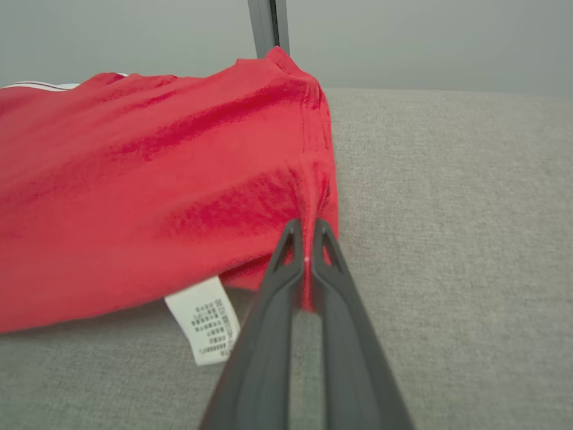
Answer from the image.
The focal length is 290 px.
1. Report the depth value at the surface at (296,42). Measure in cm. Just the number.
52.2
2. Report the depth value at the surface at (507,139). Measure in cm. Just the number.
22.0
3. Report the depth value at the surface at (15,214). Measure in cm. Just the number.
18.8
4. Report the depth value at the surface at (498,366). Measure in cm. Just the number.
12.2
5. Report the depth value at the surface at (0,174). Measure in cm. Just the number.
20.2
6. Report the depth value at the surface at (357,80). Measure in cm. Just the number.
54.9
